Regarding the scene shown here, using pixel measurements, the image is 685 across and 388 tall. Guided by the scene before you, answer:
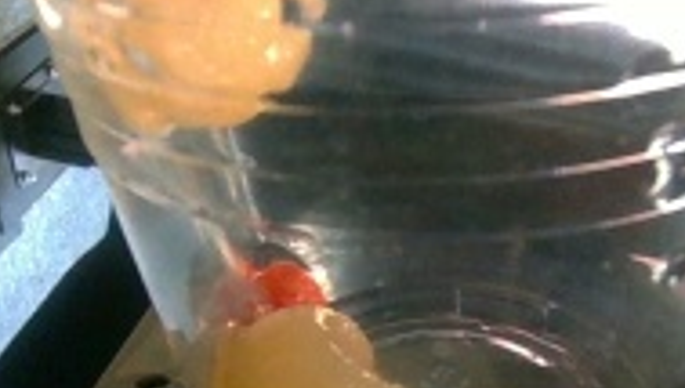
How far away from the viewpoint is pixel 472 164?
5.5 cm

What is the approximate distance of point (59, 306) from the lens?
58.12 inches

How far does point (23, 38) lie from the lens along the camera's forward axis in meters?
1.387

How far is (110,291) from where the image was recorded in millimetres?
1479

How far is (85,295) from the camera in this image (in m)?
1.480

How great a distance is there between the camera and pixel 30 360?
4.558ft
